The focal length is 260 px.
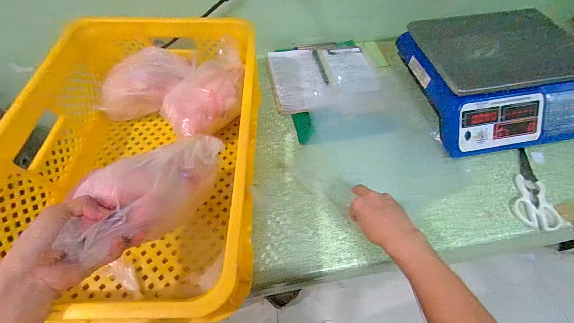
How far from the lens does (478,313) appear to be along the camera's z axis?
11.24 inches

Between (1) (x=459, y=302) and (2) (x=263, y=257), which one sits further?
(2) (x=263, y=257)

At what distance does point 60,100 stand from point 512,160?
880 millimetres

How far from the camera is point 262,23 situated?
66.4cm

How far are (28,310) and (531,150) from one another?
32.11 inches

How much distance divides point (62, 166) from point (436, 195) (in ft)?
2.254

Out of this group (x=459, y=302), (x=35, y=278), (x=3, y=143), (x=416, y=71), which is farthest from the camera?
(x=416, y=71)

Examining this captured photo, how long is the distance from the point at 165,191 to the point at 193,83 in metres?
0.259

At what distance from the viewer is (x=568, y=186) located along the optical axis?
514 millimetres

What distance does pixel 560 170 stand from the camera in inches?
21.03

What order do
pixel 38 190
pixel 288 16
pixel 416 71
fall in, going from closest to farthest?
pixel 38 190, pixel 416 71, pixel 288 16

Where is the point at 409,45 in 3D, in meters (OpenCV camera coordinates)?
(0.283, -0.268, 0.612)

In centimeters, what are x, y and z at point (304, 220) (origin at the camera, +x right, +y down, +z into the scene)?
(3.1, 10.6, 47.6)

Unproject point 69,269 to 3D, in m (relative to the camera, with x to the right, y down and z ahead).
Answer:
(-0.212, 0.106, 0.258)

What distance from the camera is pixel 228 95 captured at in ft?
1.665

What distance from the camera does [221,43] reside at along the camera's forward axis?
1.772 feet

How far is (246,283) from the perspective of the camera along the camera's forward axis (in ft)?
1.340

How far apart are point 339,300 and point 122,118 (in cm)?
106.0

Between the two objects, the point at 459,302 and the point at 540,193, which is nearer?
the point at 459,302

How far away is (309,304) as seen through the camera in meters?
1.149

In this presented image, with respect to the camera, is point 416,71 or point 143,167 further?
point 416,71

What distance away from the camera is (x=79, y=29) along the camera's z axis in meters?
0.495

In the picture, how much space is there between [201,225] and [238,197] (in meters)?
0.178
